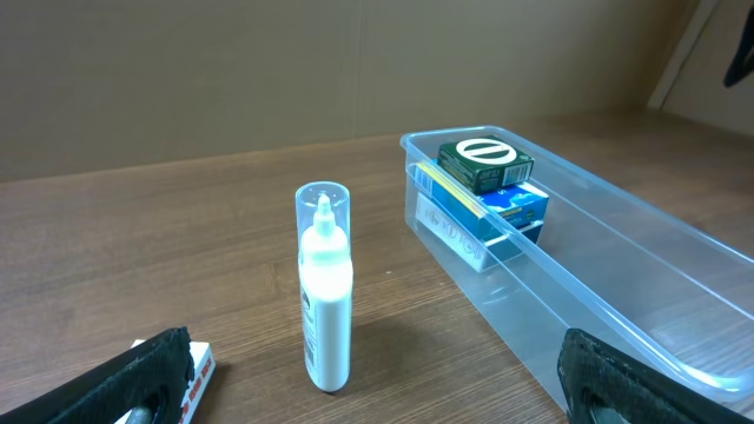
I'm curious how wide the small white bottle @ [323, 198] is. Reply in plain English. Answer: For the small white bottle @ [323, 198], the width is 2.8 centimetres.
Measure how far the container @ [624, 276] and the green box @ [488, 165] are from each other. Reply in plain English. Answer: Measured point to point, the container @ [624, 276] and the green box @ [488, 165] are 15.2 centimetres apart.
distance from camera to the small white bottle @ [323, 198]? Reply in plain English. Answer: The small white bottle @ [323, 198] lies at roughly 20.3 centimetres from the camera.
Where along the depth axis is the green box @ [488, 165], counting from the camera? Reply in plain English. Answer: The distance between the lens and the green box @ [488, 165] is 33.7 centimetres.
